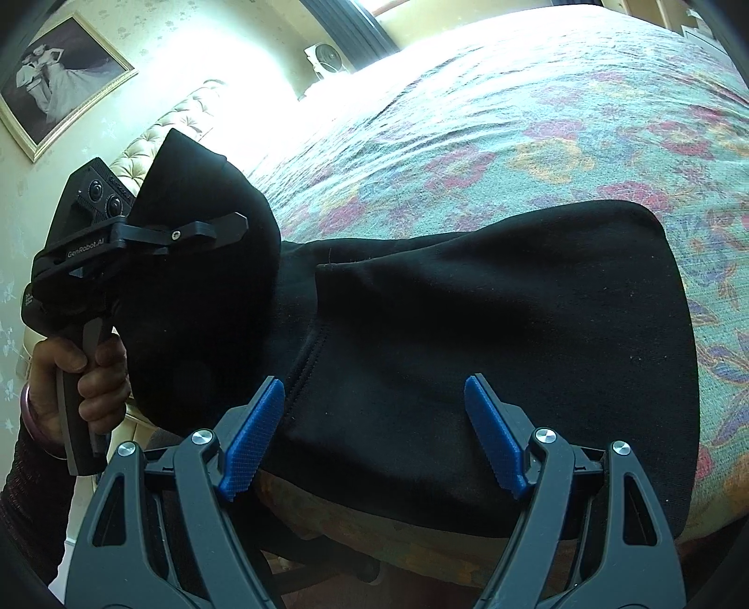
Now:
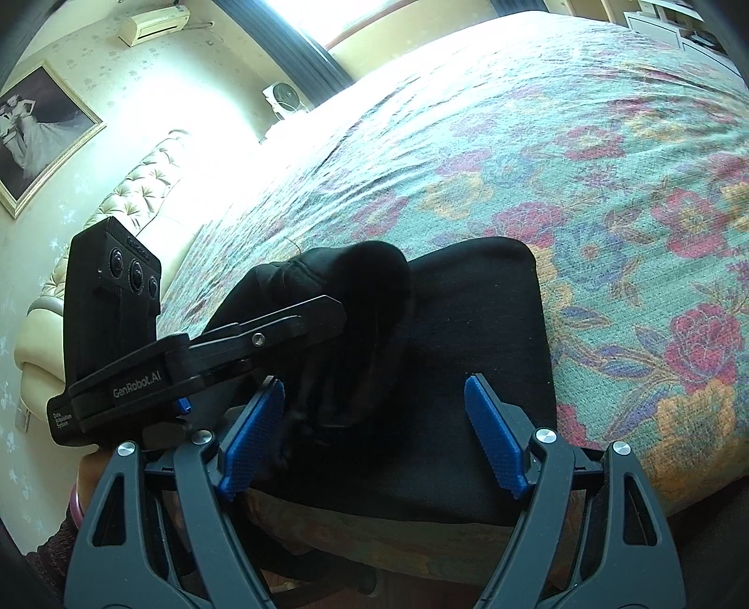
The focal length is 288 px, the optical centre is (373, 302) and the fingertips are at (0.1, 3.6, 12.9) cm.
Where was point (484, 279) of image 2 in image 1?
[626, 248]
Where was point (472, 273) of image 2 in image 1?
[612, 239]
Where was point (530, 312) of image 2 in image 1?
[672, 293]
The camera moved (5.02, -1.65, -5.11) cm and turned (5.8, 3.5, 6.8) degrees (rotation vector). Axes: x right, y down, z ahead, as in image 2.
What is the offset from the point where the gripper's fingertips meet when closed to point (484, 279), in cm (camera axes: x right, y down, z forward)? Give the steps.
Same point in image 1: (626, 248)
Lens distortion: too large to triangulate
Estimated depth ≈ 14.9 cm
Right of the camera ≈ 6.1 cm
Down from the camera ≈ -1.3 cm
From the fingertips = (right, down, depth) - fingertips = (6.1, -1.3, 14.9) - (0.1, 3.6, 12.9) = (6.0, -4.9, 2.0) cm
If I closed now, would that point be between the fingertips? no
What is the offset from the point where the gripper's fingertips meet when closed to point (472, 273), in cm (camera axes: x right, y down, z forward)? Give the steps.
Same point in image 1: (612, 239)
Lens distortion: too large to triangulate
Estimated depth ≈ 15.4 cm
Right of the camera ≈ 5.5 cm
Down from the camera ≈ -1.6 cm
From the fingertips = (right, down, depth) - fingertips = (5.5, -1.6, 15.4) - (0.1, 3.6, 12.9) = (5.4, -5.2, 2.5) cm
If I closed now, would that point be between the fingertips? no
